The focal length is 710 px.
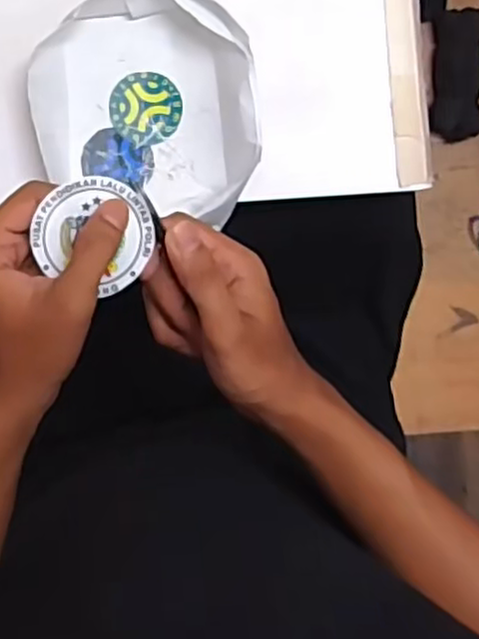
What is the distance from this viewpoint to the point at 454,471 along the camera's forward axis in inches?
62.51

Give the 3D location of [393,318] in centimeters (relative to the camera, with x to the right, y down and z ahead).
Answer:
(14.3, -0.6, 71.9)

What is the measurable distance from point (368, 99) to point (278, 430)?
0.28 metres

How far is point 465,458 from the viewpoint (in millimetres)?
1594

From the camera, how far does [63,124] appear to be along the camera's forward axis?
52.6cm

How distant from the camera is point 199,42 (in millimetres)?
530

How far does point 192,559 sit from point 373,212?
381mm

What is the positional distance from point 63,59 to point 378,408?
17.81 inches

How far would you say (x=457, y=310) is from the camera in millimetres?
760

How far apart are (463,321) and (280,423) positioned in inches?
15.62

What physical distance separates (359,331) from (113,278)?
0.39 m

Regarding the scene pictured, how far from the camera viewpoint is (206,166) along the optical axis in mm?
545

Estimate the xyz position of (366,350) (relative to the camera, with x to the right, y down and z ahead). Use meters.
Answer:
(0.119, 0.025, 0.729)

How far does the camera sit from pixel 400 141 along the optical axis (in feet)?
1.87

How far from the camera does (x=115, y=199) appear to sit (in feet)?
1.21

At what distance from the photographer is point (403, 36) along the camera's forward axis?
22.07 inches

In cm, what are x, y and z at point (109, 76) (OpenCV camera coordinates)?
(-10.2, -19.2, 53.2)
